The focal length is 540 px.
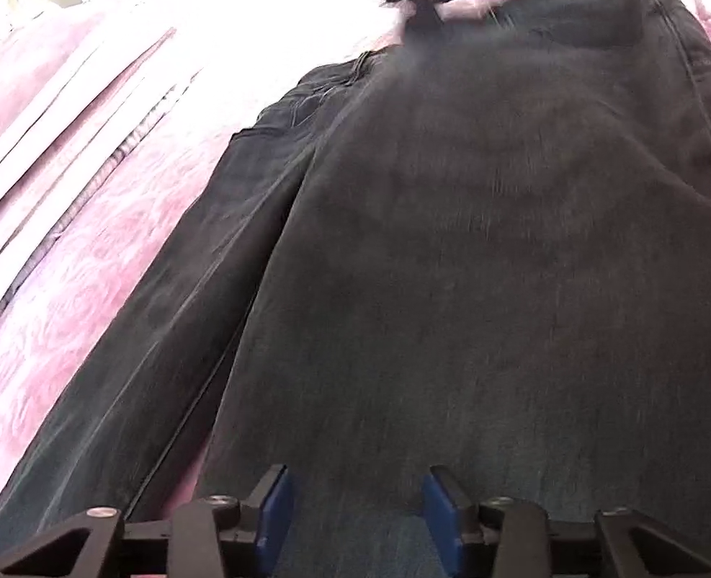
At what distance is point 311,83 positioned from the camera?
1.531 feet

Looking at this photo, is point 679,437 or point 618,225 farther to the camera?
point 618,225

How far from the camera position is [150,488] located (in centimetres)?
23.3

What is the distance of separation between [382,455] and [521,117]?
0.580ft

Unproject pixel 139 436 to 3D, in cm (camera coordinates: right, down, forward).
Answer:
(-11.0, 7.2, 24.9)

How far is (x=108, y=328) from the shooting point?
387 millimetres

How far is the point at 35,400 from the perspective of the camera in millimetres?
401

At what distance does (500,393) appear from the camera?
16.5 centimetres

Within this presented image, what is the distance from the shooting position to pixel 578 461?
139mm

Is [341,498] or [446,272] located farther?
[446,272]

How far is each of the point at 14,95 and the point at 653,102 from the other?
811mm

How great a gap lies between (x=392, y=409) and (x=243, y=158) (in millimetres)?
309

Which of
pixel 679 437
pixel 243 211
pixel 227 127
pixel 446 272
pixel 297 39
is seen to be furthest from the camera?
pixel 297 39

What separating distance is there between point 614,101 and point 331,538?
0.23m

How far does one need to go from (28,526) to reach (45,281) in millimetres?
405

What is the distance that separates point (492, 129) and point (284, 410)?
166mm

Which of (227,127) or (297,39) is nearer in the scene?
(227,127)

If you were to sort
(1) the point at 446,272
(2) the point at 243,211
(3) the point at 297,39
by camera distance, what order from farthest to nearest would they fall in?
(3) the point at 297,39 > (2) the point at 243,211 > (1) the point at 446,272

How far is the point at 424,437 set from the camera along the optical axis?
0.546 feet

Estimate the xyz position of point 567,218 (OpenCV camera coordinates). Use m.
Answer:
(0.083, -0.029, 0.200)

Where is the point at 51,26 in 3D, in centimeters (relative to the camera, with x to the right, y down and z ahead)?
(-52.6, -47.8, 75.0)

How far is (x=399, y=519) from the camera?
6.04 inches

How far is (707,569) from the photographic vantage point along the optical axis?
0.206 ft
